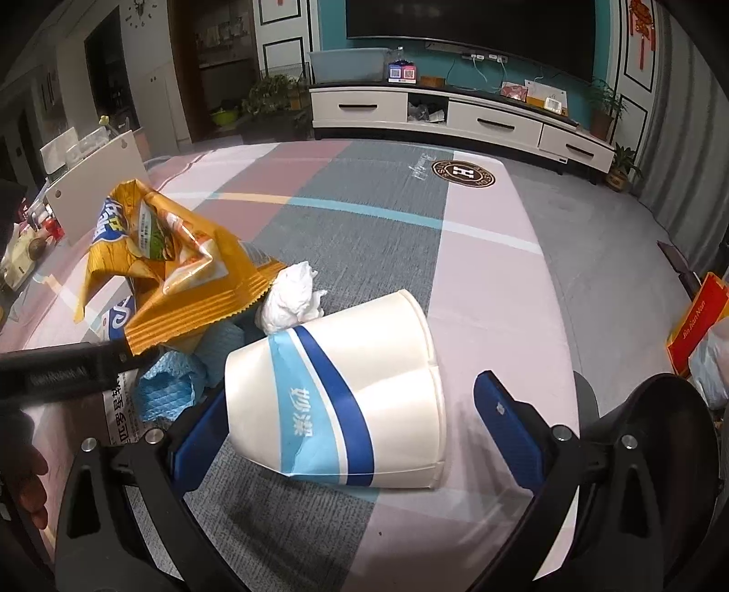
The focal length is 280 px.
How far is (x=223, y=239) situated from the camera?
0.373 ft

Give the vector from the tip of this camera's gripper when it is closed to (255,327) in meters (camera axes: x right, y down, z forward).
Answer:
(-0.057, -0.020, 0.013)

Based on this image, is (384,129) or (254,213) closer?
(254,213)

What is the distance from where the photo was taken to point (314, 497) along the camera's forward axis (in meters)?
0.105

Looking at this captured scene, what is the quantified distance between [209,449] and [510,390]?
0.487ft

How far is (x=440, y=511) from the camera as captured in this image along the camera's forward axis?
0.098m

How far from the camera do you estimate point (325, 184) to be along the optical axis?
29.5 cm

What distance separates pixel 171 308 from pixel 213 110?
3.338 m

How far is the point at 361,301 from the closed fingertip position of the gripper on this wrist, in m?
0.062

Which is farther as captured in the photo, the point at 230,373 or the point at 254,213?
the point at 254,213

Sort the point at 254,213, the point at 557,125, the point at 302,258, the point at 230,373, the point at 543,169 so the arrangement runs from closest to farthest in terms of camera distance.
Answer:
the point at 230,373, the point at 302,258, the point at 254,213, the point at 557,125, the point at 543,169

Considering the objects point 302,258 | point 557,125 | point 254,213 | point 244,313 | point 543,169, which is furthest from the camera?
point 543,169

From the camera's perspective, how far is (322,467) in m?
0.094

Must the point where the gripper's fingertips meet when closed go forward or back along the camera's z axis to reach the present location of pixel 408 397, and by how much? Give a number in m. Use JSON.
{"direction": "back", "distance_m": 0.025}

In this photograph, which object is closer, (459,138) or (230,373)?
(230,373)

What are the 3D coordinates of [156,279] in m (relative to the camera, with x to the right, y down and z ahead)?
(-0.092, -0.007, 0.101)

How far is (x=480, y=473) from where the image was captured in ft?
0.354

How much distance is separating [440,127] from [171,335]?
1767 millimetres

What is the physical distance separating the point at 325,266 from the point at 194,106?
3010 mm

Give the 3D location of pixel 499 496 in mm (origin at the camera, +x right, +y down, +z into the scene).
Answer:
(67, 97, 98)

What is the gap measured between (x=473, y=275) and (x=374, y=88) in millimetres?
1639

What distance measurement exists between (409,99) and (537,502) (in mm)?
1823

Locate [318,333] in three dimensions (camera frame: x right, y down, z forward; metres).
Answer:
(-0.017, 0.015, 0.112)

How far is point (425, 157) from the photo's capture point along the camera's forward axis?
0.346 metres

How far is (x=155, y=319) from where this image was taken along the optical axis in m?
0.085

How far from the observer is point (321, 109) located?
4.822 ft

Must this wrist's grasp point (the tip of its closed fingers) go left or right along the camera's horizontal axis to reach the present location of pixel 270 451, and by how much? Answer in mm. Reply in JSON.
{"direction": "left", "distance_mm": 36}
